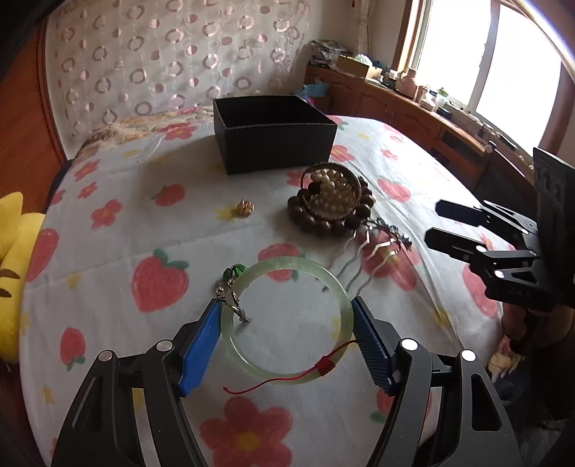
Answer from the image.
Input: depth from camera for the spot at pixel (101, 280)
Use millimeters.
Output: ~133 mm
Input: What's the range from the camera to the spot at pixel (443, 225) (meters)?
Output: ~0.230 m
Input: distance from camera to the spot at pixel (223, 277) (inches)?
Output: ~6.1 in
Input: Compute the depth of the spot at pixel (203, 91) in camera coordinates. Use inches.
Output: ~60.0 in
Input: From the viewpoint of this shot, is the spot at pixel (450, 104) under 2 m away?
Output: yes
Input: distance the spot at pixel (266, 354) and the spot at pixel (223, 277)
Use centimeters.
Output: ~6.2 cm
